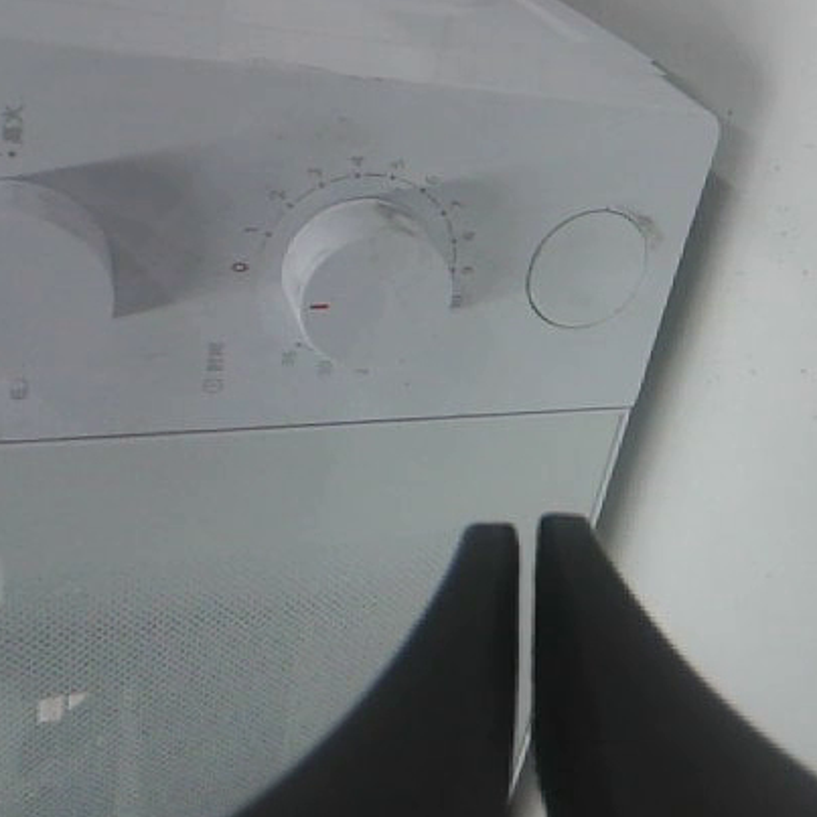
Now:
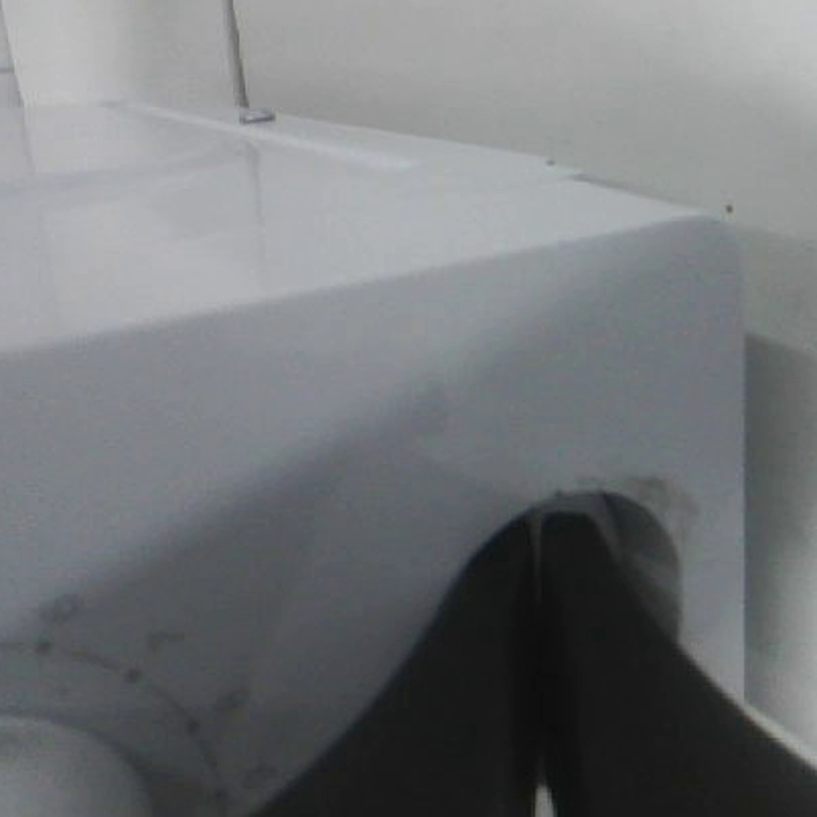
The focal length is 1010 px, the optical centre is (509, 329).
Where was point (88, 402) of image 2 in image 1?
[463, 113]
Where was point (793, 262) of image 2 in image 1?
[748, 147]
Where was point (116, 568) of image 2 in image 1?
[452, 174]
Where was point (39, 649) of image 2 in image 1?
[421, 192]
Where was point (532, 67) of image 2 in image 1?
out of view
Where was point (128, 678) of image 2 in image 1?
[442, 214]
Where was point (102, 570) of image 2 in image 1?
[448, 173]
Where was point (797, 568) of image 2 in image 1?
[702, 292]
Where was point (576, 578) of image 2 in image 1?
on the gripper
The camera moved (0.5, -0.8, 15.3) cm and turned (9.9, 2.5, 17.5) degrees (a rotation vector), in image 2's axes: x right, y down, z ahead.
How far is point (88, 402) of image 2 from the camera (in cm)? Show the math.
Same point in image 1: (463, 113)
Lens distortion: small
Corrected for the turn = (463, 113) rotated by (-9.9, -2.5, -17.5) degrees = (385, 317)
Parallax in x = 385 - 88 = 297 px
Pixels from centre = 385 - 509 = -124 px
Depth = (focal length * move right - pixels from centre * move ahead) / parallax = (1010 * 0.5 - (-124) * 15.3) / 297 = (505 - (-1897.2)) / 297 = 2402.2 / 297 = 8.1 cm
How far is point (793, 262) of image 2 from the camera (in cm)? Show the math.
Same point in image 1: (748, 147)
Lens distortion: small
Corrected for the turn = (748, 147) rotated by (-9.9, -2.5, -17.5) degrees = (660, 267)
Parallax in x = 660 - 793 = -133 px
Pixels from centre = 660 - 509 = 151 px
Depth = (focal length * move right - pixels from centre * move ahead) / parallax = (1010 * 0.5 - 151 * 15.3) / (-133) = (505 - 2310.3) / (-133) = -1805.3 / (-133) = 13.6 cm
